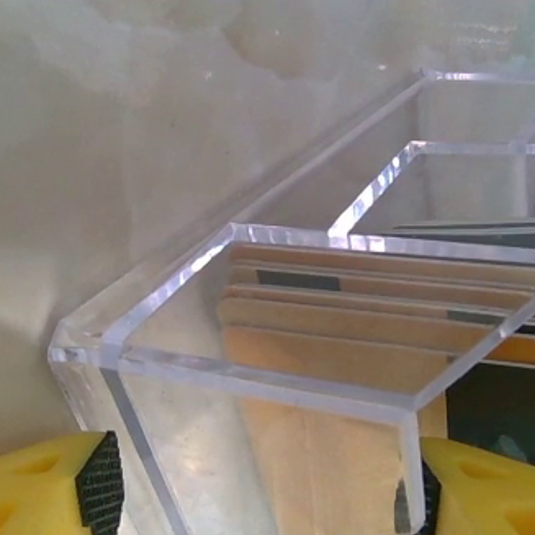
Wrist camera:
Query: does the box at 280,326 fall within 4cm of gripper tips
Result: yes
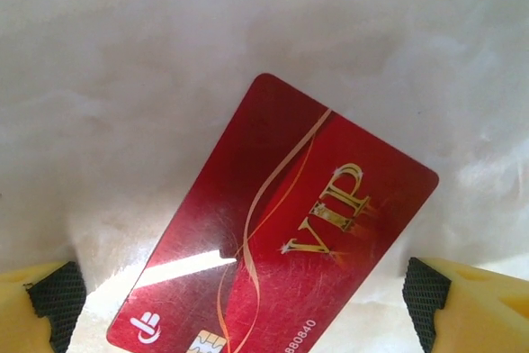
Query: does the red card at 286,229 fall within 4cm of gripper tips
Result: yes
